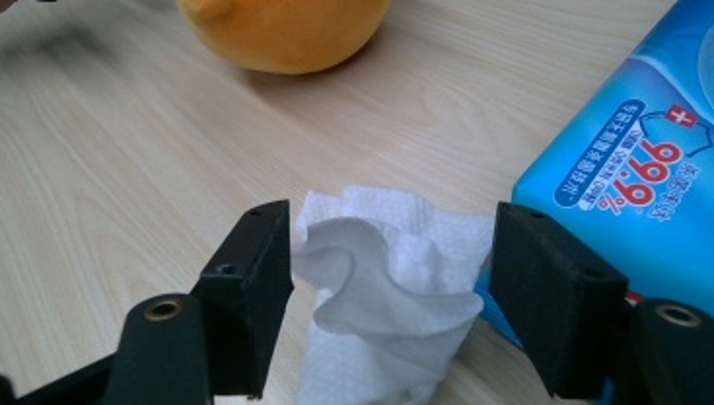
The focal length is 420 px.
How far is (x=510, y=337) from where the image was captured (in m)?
0.146

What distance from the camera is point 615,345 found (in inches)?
2.65

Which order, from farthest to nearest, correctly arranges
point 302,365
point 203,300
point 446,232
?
point 446,232
point 302,365
point 203,300

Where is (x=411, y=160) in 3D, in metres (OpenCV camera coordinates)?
(0.027, -0.021, 0.212)

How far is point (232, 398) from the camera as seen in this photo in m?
0.160

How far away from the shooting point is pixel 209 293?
2.76 inches

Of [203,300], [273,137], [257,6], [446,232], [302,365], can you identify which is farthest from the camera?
[273,137]

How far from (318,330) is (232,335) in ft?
0.280

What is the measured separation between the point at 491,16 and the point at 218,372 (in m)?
0.269

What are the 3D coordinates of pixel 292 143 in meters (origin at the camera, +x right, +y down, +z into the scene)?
(-0.036, -0.033, 0.236)

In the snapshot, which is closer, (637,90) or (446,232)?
(637,90)

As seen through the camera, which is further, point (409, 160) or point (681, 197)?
point (409, 160)

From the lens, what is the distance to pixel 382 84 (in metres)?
0.251

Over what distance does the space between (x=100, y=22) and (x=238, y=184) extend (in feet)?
0.917

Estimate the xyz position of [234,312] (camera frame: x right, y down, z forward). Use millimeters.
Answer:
(-21, 19, 71)

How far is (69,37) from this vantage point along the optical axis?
37.4 centimetres

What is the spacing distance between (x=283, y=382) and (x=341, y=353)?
0.106 ft

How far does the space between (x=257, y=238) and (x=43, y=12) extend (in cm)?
49.2

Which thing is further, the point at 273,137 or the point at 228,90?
the point at 228,90

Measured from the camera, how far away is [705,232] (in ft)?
0.317

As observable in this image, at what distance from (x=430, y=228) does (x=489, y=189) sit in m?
0.038

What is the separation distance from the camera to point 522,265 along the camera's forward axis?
86mm

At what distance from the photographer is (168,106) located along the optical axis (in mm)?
280
